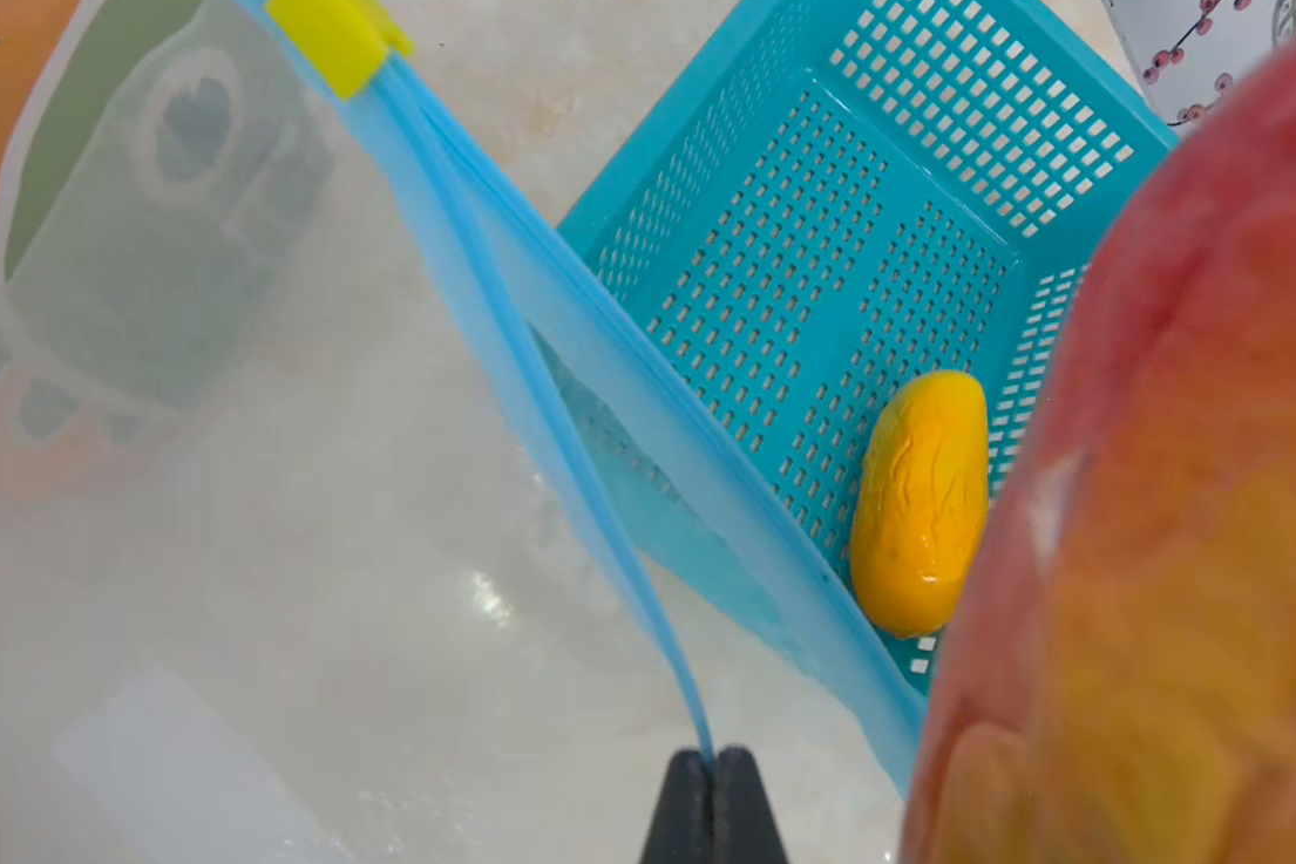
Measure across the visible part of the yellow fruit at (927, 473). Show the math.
Actual size ≈ 11.8 cm
Opposite edges: (898, 638), (946, 370)
Apparent size = √((946 − 898)² + (638 − 370)²) = 272 px
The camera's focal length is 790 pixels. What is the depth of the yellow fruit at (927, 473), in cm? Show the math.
Distance from the camera = focal length × actual size / apparent size = 790 × 11.8 / 272 = 34.3 cm
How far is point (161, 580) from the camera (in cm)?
27.3
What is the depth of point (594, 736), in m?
0.316
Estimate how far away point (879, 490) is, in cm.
35.8
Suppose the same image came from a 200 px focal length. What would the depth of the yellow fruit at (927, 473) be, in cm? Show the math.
Distance from the camera = focal length × actual size / apparent size = 200 × 11.8 / 272 = 8.7 cm
